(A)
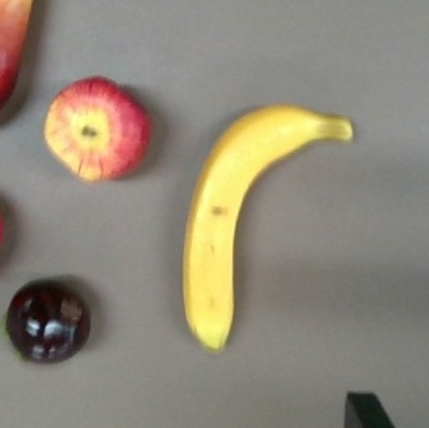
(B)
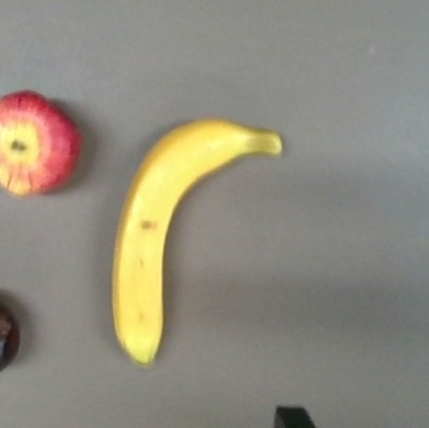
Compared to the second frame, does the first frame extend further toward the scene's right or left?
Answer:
left
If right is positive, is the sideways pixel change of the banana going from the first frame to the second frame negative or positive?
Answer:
negative
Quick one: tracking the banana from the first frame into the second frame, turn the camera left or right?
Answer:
left
